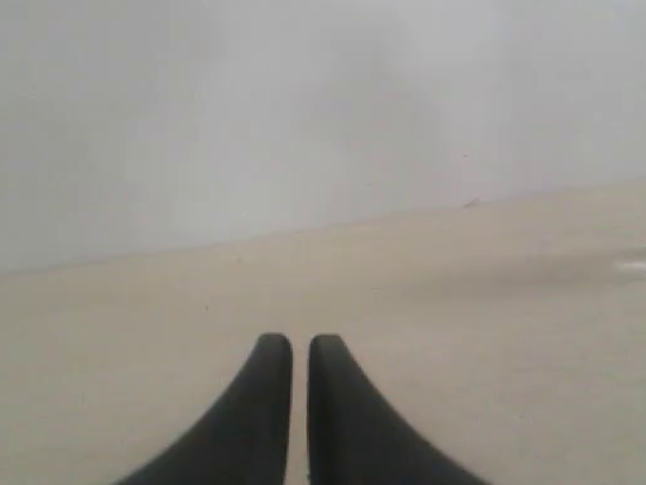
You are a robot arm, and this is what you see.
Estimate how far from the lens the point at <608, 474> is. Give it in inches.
14.3 inches.
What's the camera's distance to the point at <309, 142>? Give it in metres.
Looks like 0.667 metres.
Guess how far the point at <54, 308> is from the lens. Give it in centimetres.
Roughly 55.6 centimetres from the viewpoint.
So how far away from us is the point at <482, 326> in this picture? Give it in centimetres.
About 50.3 centimetres from the camera.
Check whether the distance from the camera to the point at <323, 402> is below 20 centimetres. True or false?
true
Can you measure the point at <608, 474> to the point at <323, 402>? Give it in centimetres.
33.1 centimetres or so.
